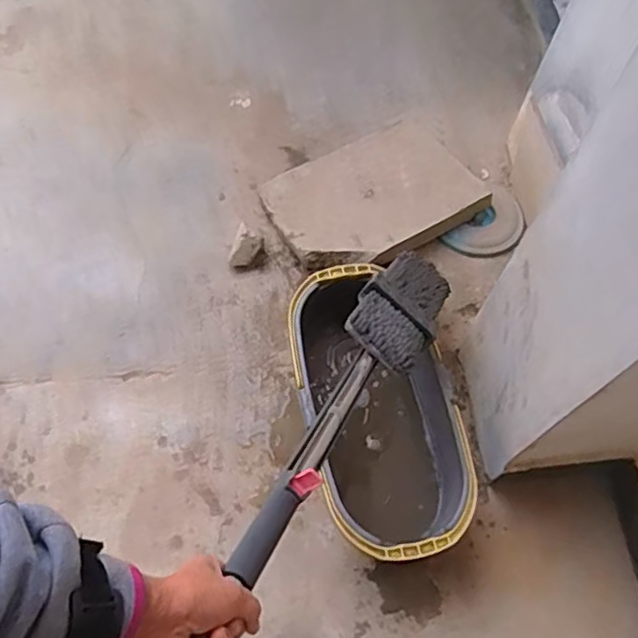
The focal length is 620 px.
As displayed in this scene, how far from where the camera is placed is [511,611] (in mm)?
1091

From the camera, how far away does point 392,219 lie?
4.613 feet

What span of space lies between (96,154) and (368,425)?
96.8 cm

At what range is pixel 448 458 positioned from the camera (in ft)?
3.674

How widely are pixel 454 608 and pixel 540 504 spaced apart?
24.7cm

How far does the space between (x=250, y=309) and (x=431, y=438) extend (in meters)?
0.482

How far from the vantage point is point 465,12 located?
181.5 cm

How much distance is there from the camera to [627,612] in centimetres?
109.8

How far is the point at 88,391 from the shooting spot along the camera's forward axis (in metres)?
1.250

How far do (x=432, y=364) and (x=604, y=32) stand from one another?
2.336 ft

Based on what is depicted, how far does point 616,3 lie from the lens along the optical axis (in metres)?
1.143

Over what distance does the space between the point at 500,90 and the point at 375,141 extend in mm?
388

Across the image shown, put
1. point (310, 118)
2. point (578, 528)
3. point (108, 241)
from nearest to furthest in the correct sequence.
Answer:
point (578, 528), point (108, 241), point (310, 118)

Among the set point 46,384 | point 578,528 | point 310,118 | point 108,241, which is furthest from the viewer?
point 310,118

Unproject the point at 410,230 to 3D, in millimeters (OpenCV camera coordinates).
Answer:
(206, -198, 1389)

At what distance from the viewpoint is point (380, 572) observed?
112.8 centimetres

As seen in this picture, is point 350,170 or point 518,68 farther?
point 518,68

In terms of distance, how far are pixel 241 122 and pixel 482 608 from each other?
1288 millimetres

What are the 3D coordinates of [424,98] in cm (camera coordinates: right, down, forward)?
(28.1, -58.3, 164.1)

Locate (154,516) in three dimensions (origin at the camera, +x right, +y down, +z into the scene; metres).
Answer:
(-0.304, 0.364, 1.143)

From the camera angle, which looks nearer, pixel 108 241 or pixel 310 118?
pixel 108 241

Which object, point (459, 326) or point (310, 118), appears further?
point (310, 118)

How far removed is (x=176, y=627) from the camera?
42.7 cm
